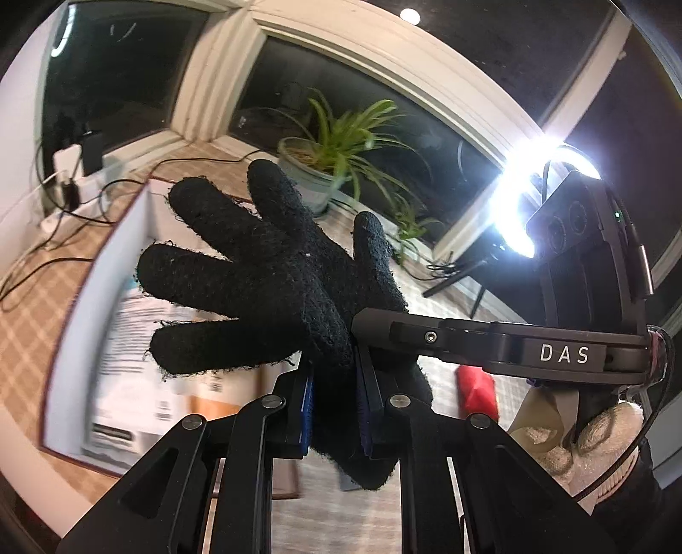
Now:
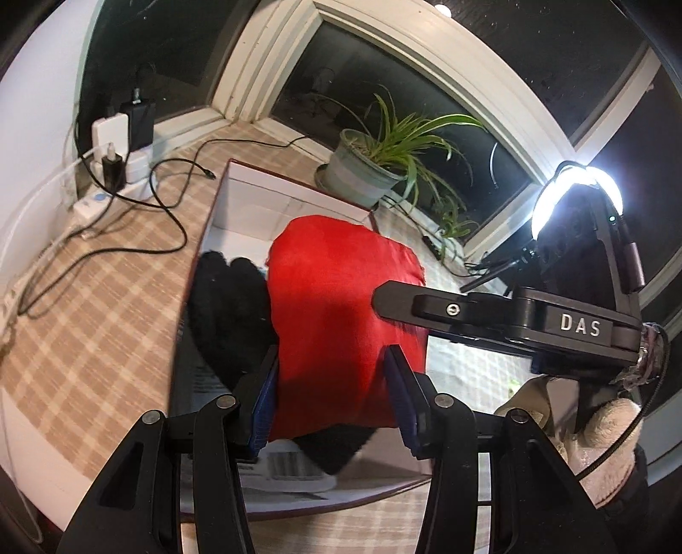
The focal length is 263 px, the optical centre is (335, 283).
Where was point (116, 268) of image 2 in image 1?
[67, 274]
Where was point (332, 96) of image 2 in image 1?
[281, 108]
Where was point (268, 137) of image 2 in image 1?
[223, 153]
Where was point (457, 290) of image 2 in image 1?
[420, 296]
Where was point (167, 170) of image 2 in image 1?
[121, 190]
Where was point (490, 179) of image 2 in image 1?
[452, 174]
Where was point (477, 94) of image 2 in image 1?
[421, 84]
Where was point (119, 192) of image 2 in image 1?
[74, 211]
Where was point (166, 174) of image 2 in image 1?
[119, 194]
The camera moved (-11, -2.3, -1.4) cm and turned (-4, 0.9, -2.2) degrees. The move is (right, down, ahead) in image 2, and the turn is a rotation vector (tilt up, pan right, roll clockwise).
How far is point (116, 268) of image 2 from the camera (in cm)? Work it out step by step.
Same point in image 1: (67, 274)
Lens distortion: too large to triangulate
Estimated depth ≈ 20.7 cm
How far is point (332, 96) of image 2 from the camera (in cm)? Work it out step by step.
Same point in image 1: (281, 108)
Lens distortion: too large to triangulate
Estimated depth ≈ 49.1 cm
